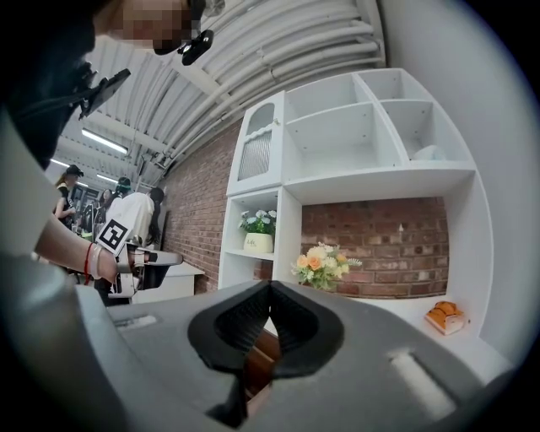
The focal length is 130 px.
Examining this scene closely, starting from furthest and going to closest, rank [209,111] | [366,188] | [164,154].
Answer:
[164,154]
[209,111]
[366,188]

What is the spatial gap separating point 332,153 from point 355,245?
485 mm

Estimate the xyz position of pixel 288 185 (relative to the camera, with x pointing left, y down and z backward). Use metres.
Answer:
(-0.062, -0.109, -0.440)

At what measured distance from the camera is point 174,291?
0.781m

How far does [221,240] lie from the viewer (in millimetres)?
1028

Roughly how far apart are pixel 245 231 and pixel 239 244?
0.246 feet

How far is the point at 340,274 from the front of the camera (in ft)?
1.230

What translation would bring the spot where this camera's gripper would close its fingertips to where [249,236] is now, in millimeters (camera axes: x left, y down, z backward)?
(87, 36, -425)

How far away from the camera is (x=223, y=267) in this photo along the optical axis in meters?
0.520

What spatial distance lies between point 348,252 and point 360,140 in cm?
57.4

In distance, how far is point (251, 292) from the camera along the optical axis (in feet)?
0.280

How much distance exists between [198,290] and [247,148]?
132.9 cm

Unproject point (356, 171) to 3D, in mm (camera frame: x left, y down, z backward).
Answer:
(-250, -130, -323)

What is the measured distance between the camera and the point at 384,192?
398 millimetres

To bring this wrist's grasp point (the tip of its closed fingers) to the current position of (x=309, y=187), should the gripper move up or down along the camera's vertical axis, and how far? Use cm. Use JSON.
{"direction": "up", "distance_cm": 15.6}

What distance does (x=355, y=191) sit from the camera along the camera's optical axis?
431 millimetres

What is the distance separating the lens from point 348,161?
0.558 m

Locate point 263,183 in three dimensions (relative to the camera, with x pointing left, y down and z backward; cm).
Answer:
(3.0, -12.5, -47.8)

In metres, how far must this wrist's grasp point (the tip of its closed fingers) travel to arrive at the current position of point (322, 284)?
0.339

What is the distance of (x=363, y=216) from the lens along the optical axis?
1.786 ft

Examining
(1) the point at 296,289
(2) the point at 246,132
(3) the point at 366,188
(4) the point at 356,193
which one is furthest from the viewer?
(2) the point at 246,132

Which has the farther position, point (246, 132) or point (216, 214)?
point (216, 214)

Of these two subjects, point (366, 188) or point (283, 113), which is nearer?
point (366, 188)

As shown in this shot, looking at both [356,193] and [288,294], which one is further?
[356,193]

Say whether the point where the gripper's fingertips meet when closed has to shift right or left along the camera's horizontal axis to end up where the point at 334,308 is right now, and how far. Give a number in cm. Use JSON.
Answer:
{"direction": "right", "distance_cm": 4.2}

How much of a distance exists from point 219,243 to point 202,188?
2.550ft

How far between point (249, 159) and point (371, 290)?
33.29 inches
